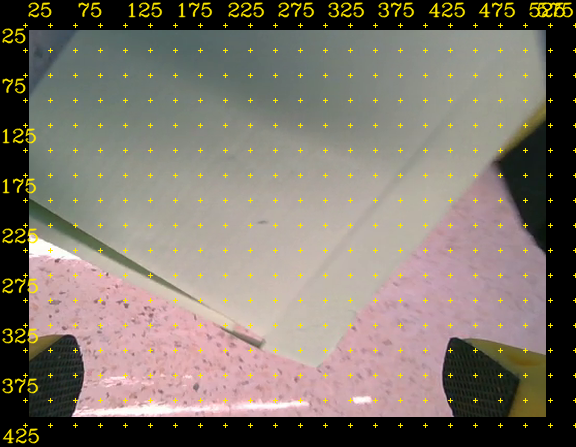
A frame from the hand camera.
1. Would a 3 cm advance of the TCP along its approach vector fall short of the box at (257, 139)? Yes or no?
Yes.
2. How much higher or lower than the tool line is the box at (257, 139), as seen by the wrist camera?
Up 3.9 cm.
